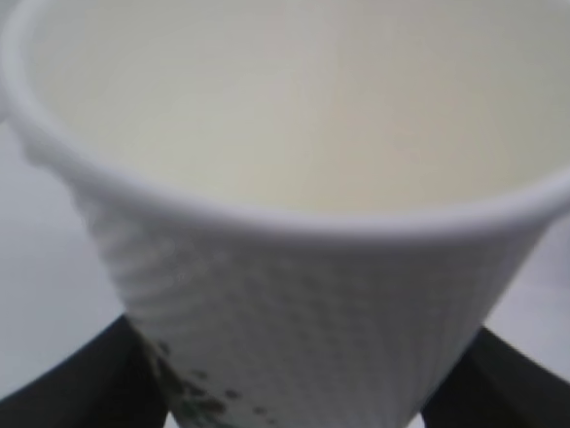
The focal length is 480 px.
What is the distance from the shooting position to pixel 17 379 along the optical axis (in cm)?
28.9

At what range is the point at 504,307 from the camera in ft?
1.068

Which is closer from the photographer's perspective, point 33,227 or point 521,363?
point 521,363

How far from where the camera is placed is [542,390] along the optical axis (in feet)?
0.242

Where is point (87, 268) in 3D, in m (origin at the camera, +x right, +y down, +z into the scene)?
(-0.146, 0.040, 0.356)

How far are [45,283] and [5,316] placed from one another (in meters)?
0.033

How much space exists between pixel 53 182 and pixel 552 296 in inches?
16.45

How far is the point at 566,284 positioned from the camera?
34.0cm

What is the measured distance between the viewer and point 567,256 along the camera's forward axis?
0.361 metres

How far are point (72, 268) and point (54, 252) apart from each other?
2.6 cm

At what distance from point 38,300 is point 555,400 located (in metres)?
0.338

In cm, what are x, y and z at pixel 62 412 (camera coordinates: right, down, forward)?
(-3.1, 2.8, 6.9)

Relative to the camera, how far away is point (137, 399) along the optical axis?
9.1 cm

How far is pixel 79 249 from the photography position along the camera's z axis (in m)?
0.372

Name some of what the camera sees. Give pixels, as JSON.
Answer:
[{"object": "paper cup", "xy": [304, 268]}]

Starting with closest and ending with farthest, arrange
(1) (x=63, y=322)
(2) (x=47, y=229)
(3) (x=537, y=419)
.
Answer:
(3) (x=537, y=419) < (1) (x=63, y=322) < (2) (x=47, y=229)

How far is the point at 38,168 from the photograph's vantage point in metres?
0.456

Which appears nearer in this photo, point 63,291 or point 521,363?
point 521,363
